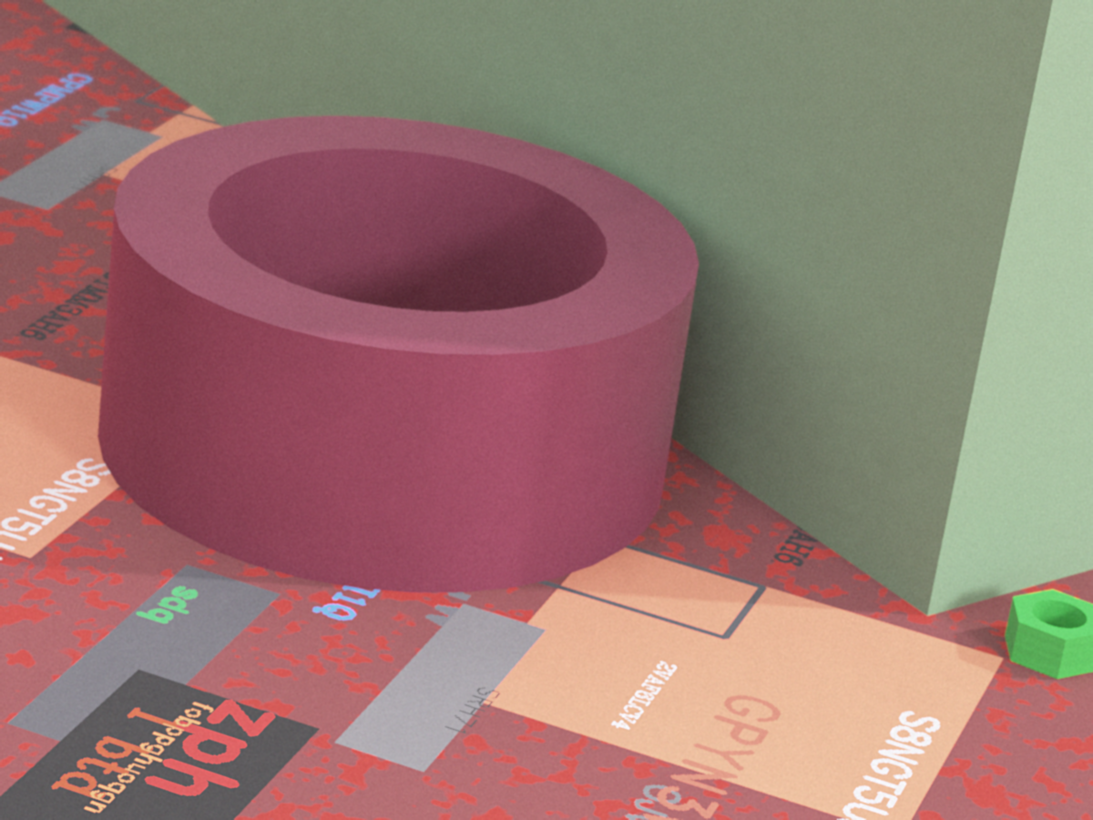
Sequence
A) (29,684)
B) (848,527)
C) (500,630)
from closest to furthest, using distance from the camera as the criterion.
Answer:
(29,684)
(500,630)
(848,527)

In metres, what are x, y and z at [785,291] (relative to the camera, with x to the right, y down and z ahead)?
(0.046, -0.023, 0.618)

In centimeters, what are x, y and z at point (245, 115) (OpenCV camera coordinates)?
(-7.1, -7.0, 76.6)

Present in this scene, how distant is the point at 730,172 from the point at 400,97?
4.44 inches

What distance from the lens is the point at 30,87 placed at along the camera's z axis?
78.3 centimetres

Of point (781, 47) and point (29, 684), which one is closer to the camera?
point (29, 684)

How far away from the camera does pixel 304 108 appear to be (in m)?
0.745

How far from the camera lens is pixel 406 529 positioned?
22.80 inches

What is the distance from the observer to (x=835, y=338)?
0.609 metres

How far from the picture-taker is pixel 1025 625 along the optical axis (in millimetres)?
586

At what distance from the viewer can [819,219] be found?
0.607 metres

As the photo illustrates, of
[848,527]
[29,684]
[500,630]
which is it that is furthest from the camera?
[848,527]

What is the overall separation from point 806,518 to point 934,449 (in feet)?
0.135

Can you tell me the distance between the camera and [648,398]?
59.7 cm

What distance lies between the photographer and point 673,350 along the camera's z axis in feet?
1.972

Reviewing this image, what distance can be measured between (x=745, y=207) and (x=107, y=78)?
8.99 inches

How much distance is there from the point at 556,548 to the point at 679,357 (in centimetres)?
4.5

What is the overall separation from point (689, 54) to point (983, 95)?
0.266 feet

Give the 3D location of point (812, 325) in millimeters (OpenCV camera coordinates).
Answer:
(50, -16, 613)

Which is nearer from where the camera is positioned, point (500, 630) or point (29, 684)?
point (29, 684)

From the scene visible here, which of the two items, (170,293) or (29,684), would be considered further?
(170,293)

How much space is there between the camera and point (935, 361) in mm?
588

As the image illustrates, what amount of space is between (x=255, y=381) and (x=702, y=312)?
108mm
